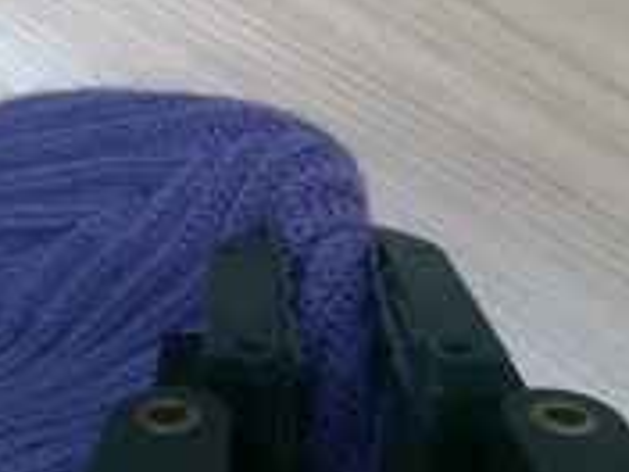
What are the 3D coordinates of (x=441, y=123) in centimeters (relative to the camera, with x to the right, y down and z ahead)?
(2.7, -2.4, 17.0)

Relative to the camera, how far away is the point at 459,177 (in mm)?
166

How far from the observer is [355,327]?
9.7 cm

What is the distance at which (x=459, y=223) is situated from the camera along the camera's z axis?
163 millimetres

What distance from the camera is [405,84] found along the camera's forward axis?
173 millimetres

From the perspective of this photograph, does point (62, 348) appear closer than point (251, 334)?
No

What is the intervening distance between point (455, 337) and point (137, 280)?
0.080m

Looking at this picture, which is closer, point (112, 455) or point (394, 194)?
point (112, 455)

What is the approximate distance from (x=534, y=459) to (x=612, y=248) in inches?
4.16

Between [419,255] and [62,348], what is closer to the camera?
[419,255]

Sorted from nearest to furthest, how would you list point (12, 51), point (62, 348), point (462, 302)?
point (462, 302) → point (62, 348) → point (12, 51)

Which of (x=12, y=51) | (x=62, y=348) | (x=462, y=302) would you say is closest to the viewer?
(x=462, y=302)

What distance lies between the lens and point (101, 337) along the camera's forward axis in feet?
0.483

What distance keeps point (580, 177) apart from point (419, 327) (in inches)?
3.79

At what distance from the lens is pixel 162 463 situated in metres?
0.062

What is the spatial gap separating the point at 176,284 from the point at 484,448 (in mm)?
81

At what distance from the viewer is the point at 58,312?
15.1 centimetres

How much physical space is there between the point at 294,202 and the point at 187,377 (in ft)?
0.138

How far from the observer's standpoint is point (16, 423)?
0.474ft

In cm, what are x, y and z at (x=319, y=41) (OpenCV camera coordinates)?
(0.1, -4.4, 17.7)

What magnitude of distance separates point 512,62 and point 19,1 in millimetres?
117

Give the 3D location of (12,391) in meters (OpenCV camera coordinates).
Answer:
(-0.060, 0.031, 0.149)

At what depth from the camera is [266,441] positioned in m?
0.076
